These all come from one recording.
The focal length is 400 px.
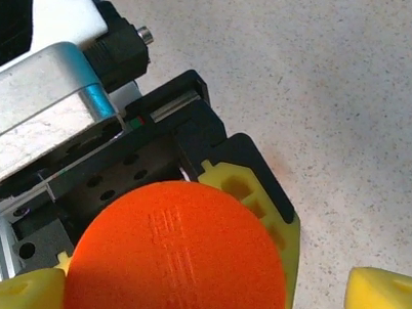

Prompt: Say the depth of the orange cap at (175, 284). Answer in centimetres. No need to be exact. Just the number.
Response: 9

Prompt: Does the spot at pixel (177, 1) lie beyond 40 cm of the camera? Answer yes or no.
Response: yes

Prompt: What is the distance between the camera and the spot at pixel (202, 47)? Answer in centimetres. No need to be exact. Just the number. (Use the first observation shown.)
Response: 55

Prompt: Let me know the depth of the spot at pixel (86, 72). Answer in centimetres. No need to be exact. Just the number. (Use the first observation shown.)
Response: 10

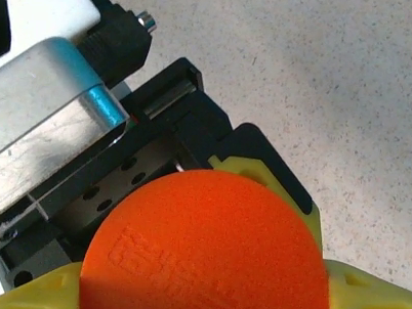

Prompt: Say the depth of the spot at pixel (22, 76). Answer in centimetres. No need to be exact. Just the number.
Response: 8

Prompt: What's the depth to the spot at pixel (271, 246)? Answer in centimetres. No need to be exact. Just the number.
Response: 8

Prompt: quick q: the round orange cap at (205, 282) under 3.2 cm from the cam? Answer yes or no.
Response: no

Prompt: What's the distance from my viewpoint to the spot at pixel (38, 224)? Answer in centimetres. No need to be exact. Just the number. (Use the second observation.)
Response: 14

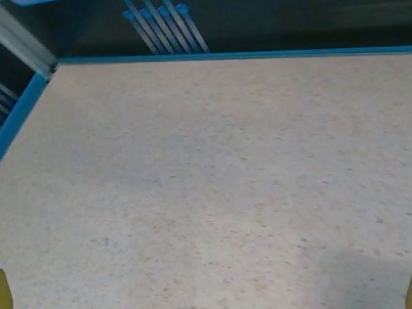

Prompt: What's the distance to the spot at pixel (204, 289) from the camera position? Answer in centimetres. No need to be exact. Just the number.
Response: 45

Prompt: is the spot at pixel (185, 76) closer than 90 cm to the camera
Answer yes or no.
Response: yes

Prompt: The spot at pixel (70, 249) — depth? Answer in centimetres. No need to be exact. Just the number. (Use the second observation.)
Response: 14

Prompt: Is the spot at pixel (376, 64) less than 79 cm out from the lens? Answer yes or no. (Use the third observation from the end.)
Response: yes

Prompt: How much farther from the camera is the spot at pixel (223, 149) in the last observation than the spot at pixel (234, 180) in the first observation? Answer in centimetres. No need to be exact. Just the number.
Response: 39

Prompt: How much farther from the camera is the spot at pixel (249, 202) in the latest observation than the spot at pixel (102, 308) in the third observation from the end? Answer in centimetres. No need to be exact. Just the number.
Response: 40

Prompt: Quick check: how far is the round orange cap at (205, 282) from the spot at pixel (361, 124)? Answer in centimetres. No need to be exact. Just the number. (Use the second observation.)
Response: 40

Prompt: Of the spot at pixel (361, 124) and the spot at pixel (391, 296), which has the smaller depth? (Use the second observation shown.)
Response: spot at pixel (391, 296)

